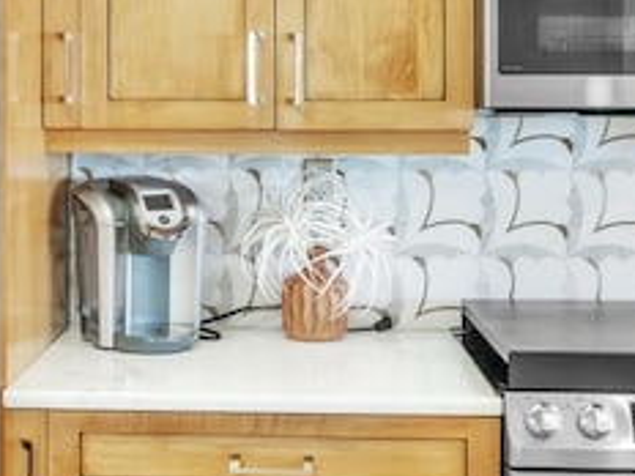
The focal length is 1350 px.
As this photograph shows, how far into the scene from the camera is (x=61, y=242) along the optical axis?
2.77 meters

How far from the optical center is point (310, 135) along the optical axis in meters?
2.59

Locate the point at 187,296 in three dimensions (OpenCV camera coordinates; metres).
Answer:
(-0.25, 0.11, 2.56)

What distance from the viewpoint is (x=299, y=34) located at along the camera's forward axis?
8.37 feet

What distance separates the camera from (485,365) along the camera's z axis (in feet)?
7.89

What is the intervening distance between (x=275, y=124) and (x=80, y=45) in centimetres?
40

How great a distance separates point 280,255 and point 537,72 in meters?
0.69

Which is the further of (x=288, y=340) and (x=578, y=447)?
(x=288, y=340)

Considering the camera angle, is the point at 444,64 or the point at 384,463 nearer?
the point at 384,463

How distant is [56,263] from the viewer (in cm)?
272

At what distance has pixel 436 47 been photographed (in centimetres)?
257

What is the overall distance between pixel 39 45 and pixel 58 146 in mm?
200

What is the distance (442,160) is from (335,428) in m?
0.88

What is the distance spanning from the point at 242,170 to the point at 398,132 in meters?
0.42

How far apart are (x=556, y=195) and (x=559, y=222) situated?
0.19 feet

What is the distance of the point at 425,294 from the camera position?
2870 millimetres

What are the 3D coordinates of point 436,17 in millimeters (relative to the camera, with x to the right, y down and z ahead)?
(221, -411, 2568)

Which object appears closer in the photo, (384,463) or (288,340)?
(384,463)

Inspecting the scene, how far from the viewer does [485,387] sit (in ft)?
7.44

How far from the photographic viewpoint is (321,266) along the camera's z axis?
108 inches

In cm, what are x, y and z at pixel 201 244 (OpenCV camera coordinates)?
(-23, 1, 263)
